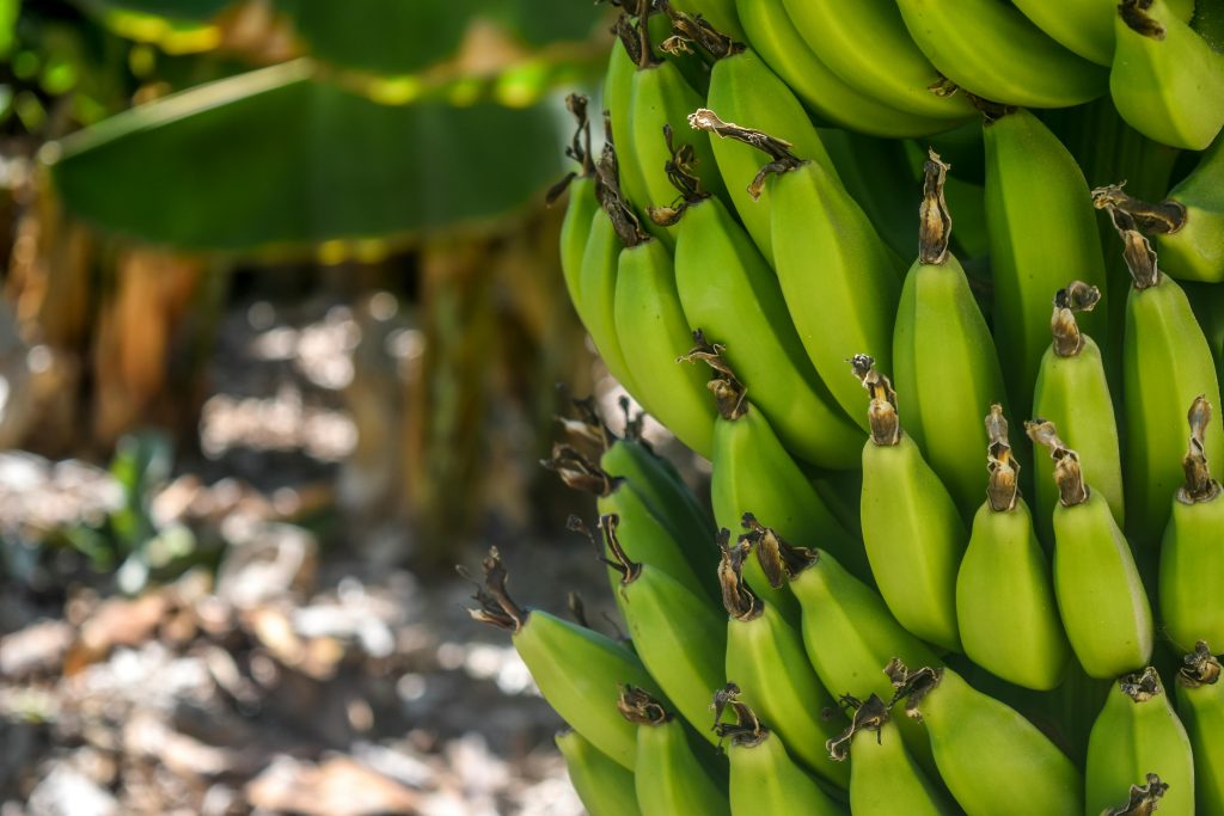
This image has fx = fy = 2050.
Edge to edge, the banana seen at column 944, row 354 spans three centimetres.
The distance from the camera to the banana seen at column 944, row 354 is seventy-one centimetres.
